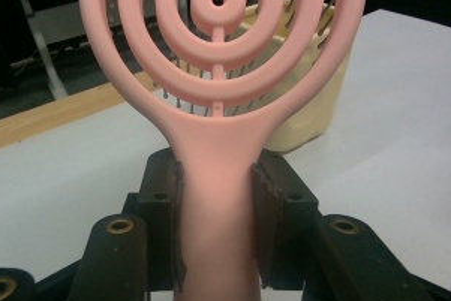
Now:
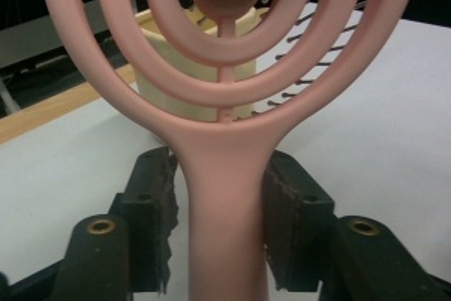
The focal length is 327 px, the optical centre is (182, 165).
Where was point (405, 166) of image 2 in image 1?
out of view
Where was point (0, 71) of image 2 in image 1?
[49, 46]
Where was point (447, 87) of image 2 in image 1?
out of view
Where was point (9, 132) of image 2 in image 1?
[86, 107]
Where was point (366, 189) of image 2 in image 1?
[444, 199]
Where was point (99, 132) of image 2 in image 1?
hidden
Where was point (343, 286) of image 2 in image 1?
on the gripper
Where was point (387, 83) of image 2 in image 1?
out of view
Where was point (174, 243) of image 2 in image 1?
hidden
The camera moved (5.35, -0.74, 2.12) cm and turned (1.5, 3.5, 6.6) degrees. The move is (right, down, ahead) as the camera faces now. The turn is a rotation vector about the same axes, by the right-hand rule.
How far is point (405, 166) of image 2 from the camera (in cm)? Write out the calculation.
In image 1: out of view, so can't triangulate
Depth: about 25.6 cm
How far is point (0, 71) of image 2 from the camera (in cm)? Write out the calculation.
In image 1: (49, 46)
Lens distortion: small
Without the rotation = (49, 46) rotated by (-1.5, -3.5, -6.6) degrees = (14, 70)
Parallax in x = 14 - 0 = 14 px
Pixels from centre = 14 - 182 = -168 px
Depth = (focal length * move right - pixels from centre * move ahead) / parallax = (327 * 5.35 - (-168) * 2.12) / 14 = (1749.45 - (-356.16)) / 14 = 2105.61 / 14 = 150.4 cm
